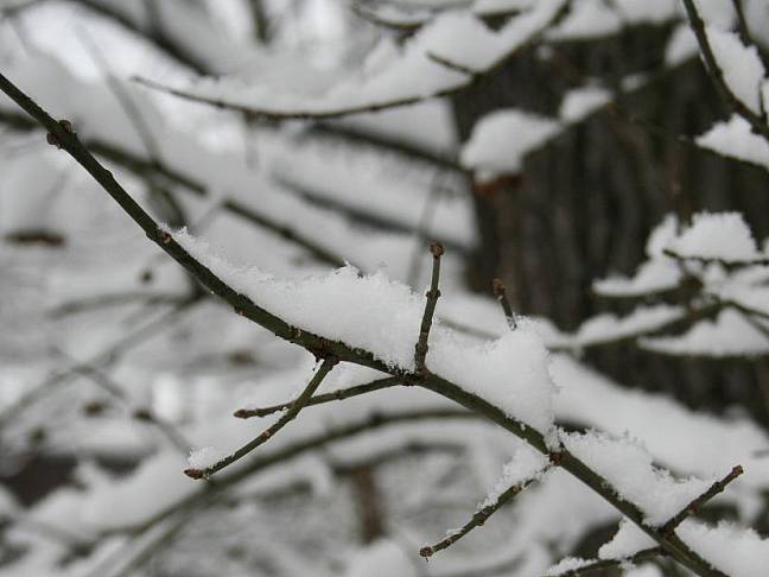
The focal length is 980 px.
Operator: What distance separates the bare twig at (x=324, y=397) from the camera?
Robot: Depth: 33.6 cm.
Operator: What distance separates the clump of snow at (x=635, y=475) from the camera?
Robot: Depth: 37.8 cm.
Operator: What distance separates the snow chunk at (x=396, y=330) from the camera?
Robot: Depth: 35.2 cm.
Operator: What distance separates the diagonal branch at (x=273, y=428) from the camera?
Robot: Depth: 31.7 cm.
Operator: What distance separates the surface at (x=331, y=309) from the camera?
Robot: Depth: 34.2 cm.
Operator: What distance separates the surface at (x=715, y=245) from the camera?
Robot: Depth: 47.7 cm.
